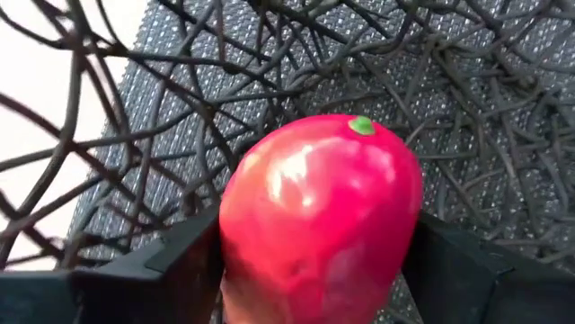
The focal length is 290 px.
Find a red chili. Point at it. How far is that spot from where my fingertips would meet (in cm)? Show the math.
Where the fingertips would meet: at (316, 215), depth ≈ 11.0 cm
Red chili: at (320, 207), depth ≈ 6.8 cm
Ahead = object depth - fingertip depth = 6.8 - 11.0 = -4.2 cm
Right of the fingertips ≈ -0.3 cm
Down from the fingertips ≈ -0.9 cm
Straight-line distance = sqrt(ahead^2 + right^2 + down^2) = sqrt((-4.2)^2 + (-0.3)^2 + (-0.9)^2) = 4.3 cm
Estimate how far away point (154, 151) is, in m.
0.17
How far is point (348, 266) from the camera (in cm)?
7.2
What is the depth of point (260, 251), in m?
0.08
